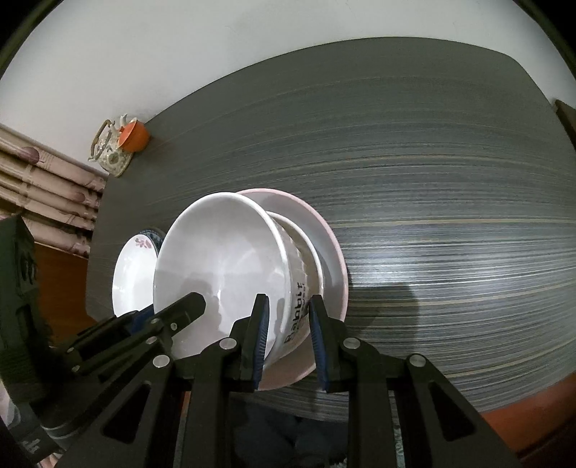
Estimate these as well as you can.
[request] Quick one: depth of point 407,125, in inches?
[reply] 8.1
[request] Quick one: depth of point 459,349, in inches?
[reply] 5.7
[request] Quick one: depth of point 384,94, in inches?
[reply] 8.9
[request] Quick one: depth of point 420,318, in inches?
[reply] 6.6
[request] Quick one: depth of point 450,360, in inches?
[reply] 5.7
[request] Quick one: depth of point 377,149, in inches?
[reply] 8.5
